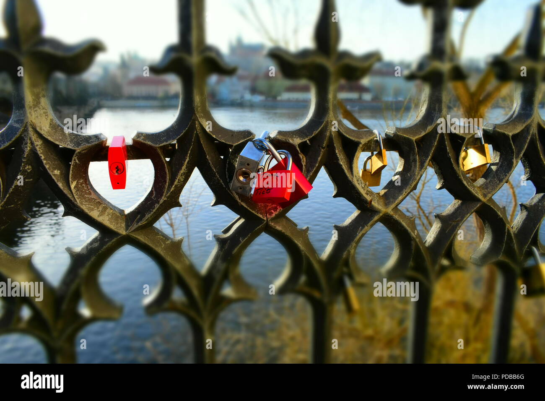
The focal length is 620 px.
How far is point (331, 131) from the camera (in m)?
0.608
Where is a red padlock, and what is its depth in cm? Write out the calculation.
Location: (291, 179)
Endpoints: (264, 139), (299, 199)
Size in the image = sqrt((299 - 264)^2 + (199 - 139)^2) = 69 px
Real size ≈ 6.6 cm
Distance = focal length * real size / size in the image = 620 * 6.6 / 69 = 59.3 cm
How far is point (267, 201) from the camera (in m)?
0.596
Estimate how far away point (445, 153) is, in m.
0.656
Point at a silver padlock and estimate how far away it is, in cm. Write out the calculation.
Location: (248, 167)
Endpoints: (237, 192), (263, 131)
Size in the image = sqrt((263 - 237)^2 + (192 - 131)^2) = 66 px
Real size ≈ 6.2 cm
Distance = focal length * real size / size in the image = 620 * 6.2 / 66 = 58.2 cm
